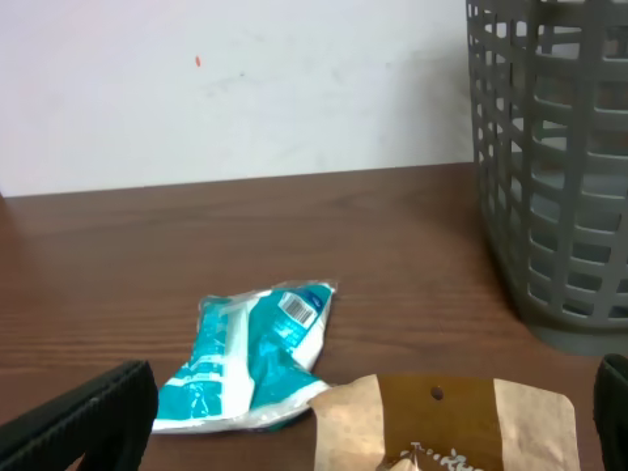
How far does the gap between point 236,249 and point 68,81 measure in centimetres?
35.0

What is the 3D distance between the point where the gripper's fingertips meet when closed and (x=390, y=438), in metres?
0.165

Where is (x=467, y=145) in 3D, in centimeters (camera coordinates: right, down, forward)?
(21.9, -12.8, 58.7)

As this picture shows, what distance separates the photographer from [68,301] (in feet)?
1.419

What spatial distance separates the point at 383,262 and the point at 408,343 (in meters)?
0.110

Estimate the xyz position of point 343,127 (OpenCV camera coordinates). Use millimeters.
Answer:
(42, -151, 593)

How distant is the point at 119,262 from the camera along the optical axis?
483mm

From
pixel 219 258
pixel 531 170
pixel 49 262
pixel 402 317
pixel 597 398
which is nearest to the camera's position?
pixel 597 398

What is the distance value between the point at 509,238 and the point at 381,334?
123 mm

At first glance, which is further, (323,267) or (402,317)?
(323,267)

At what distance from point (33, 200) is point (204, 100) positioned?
1.018 ft

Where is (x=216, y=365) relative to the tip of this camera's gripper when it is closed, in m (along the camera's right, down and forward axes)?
(-0.068, 0.047, 0.175)

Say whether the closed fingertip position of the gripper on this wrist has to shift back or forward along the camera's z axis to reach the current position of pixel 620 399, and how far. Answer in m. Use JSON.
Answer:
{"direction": "back", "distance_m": 0.023}

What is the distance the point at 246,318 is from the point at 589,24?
0.264 m

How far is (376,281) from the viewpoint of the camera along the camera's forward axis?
0.391m

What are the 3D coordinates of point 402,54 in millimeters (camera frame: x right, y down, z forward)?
(114, -233, 536)

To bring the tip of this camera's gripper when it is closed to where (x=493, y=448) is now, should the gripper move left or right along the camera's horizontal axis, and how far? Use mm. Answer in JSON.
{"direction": "right", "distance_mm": 78}

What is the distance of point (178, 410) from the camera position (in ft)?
0.836

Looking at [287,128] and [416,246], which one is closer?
[416,246]

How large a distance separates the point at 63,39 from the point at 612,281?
661 mm

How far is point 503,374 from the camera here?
28.3 cm

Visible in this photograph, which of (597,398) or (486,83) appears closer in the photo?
(597,398)

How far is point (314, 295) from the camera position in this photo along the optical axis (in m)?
0.340

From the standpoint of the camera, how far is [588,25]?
0.167 meters

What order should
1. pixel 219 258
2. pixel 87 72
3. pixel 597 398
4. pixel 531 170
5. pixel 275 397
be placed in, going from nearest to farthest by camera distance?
pixel 597 398, pixel 531 170, pixel 275 397, pixel 219 258, pixel 87 72

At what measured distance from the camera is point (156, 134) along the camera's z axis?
0.625 m

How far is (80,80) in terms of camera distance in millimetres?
597
